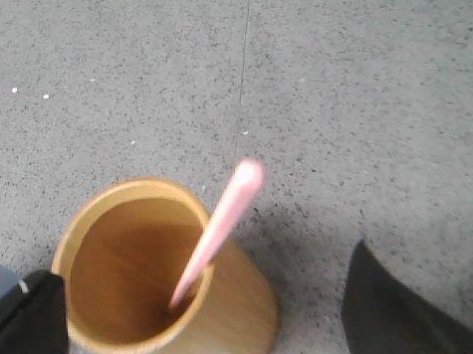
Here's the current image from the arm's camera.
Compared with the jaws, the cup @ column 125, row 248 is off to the left.
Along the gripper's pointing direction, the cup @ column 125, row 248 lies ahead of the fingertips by 5.5 inches.
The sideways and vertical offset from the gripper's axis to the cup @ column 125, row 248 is 1.6 inches left and 2.6 inches down.
